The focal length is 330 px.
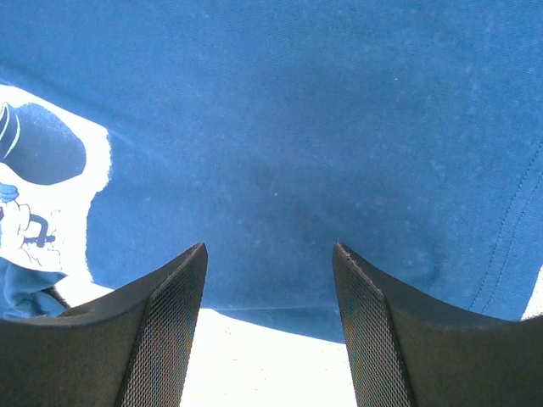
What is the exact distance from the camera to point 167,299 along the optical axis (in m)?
0.094

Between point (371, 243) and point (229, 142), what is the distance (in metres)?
0.102

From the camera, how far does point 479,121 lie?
155mm

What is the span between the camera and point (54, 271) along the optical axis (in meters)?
0.258

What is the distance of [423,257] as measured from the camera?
0.603 ft

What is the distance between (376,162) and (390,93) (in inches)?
1.37

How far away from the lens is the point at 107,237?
25.0 cm

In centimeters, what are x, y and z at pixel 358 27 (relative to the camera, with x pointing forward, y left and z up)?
(15.8, -4.1, 8.6)

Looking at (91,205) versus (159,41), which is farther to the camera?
(91,205)

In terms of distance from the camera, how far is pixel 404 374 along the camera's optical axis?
0.068 m

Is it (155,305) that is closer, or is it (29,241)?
(155,305)

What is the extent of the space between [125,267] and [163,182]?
0.077m

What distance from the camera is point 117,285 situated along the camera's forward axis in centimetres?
25.0

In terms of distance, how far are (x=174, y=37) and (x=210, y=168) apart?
0.077 meters

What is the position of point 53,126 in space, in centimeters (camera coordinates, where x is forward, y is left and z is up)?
(23.4, 15.5, 5.7)

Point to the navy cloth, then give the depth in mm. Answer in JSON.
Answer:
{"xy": [297, 127], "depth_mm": 183}

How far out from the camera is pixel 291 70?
17.4cm

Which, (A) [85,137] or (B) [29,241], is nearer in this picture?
(A) [85,137]
